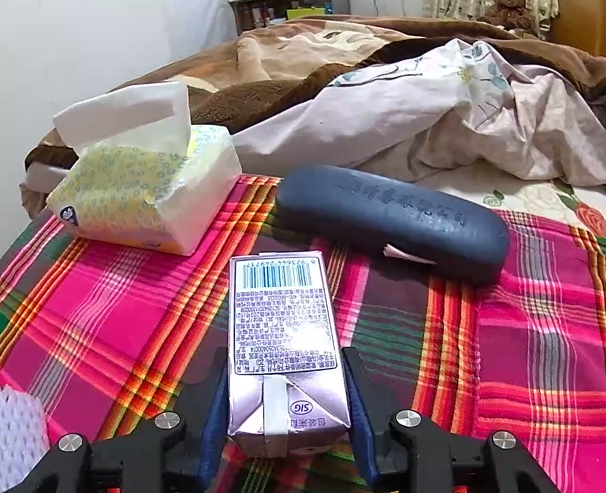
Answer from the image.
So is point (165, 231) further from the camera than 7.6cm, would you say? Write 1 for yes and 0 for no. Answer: 1
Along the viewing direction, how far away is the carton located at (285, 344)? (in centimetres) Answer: 9.8cm
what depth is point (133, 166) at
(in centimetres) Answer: 18.8cm
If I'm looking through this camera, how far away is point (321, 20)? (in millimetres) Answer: 1183mm
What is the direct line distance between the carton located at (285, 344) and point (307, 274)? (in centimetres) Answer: 2.9cm
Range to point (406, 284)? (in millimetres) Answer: 172mm
